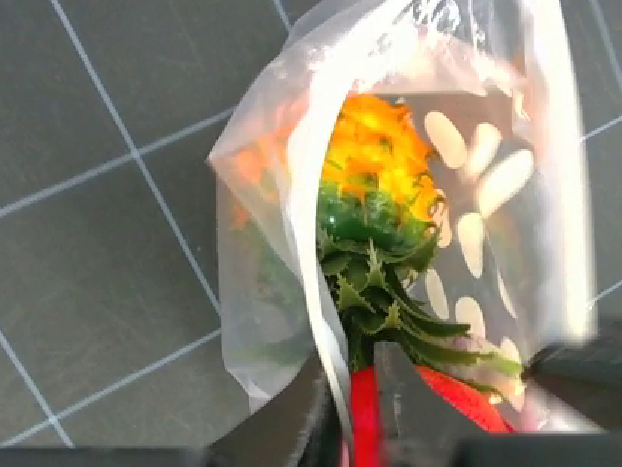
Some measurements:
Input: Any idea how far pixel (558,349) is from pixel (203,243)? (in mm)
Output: 250 mm
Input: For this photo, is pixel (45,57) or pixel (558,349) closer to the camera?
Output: pixel (558,349)
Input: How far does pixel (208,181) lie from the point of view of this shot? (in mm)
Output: 340 mm
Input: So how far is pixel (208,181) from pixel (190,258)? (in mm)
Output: 45 mm
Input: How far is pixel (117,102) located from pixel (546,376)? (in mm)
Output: 280 mm
